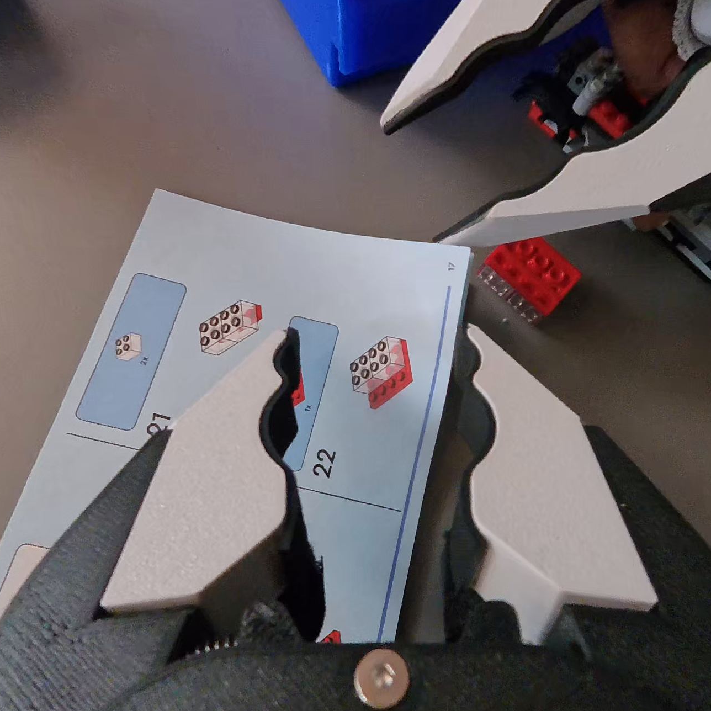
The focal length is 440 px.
i need the depth for the grey table at <107, 105>
(A) 12.8 cm
(B) 18.8 cm
(C) 5.9 cm
(D) 8.6 cm
B
Please report the distance between the lens and the instruction sheet at <253, 261>.
(A) 7.0 cm
(B) 11.1 cm
(C) 27.7 cm
(D) 17.5 cm
D
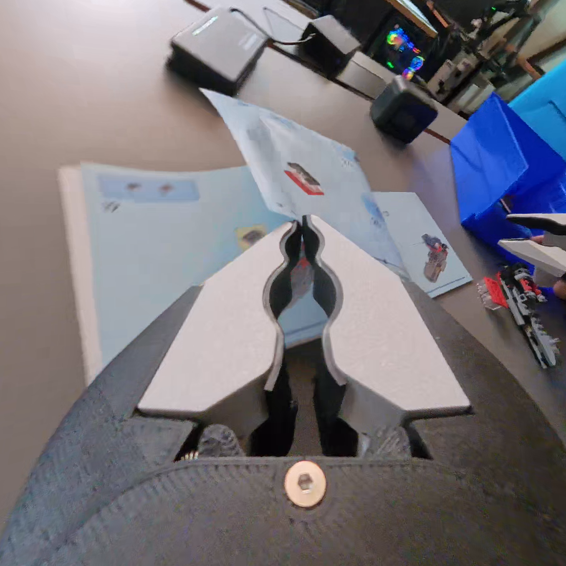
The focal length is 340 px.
i need the depth for the lifted pale blue booklet page at <294, 168>
(A) 8.6 cm
(B) 18.1 cm
B
Please report the distance between the lens and the spot at pixel <193, 243>.
(A) 2.9 cm
(B) 20.1 cm
(C) 10.5 cm
(D) 5.5 cm
B
